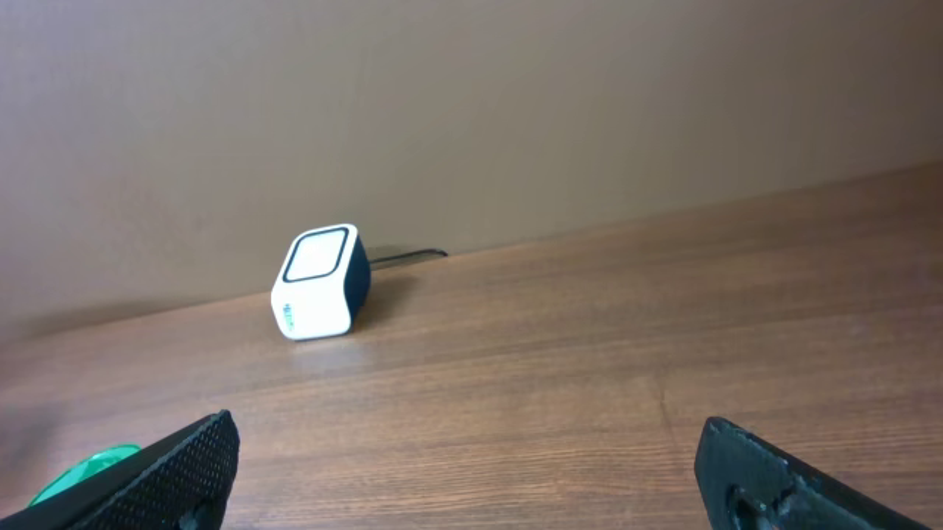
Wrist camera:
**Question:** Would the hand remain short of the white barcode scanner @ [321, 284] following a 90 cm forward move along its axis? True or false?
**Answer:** false

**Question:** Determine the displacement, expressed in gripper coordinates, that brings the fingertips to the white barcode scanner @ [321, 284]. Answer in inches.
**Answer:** 6.2 left, 6.4 down and 15.0 forward

